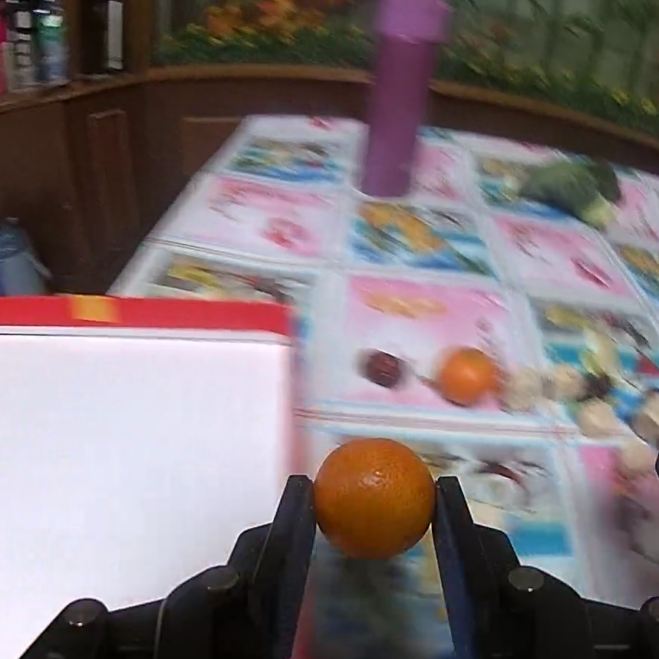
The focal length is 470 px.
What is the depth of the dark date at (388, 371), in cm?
28.4
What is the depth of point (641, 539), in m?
0.222
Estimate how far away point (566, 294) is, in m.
0.388
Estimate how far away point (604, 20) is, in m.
1.032
